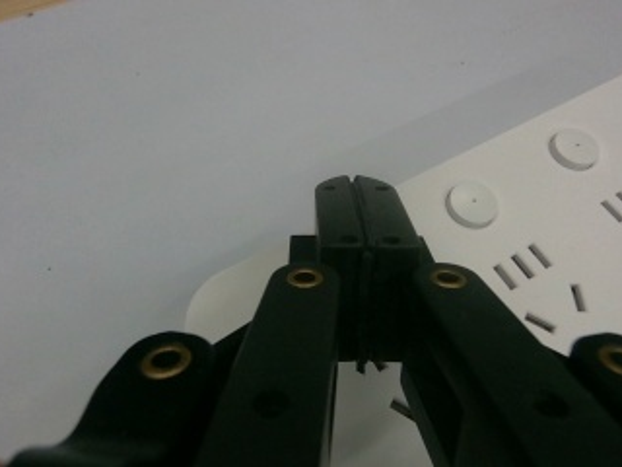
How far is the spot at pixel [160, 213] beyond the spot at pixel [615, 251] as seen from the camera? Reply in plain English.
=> Around 41 mm deeper.
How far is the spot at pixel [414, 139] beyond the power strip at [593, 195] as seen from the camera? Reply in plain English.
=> Around 47 mm deeper.
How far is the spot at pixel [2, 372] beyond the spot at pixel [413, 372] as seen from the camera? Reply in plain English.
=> Around 52 mm deeper.
